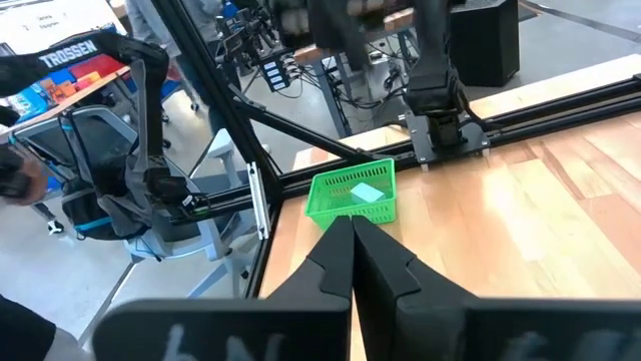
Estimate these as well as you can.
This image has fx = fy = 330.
Which is nearer to the camera, would you say: pixel (299, 199) or pixel (90, 196)? pixel (299, 199)
distance from camera to pixel (39, 112)? 2593 mm
Which lies at the greater depth: pixel (149, 280) or pixel (433, 101)? pixel (149, 280)
